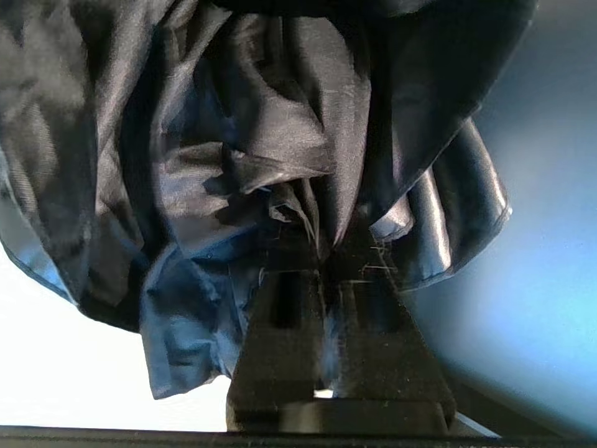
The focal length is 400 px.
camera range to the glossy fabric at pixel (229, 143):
4.6 in.
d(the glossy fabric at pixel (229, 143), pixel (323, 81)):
1.3 in.
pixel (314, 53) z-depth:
4.6 in.
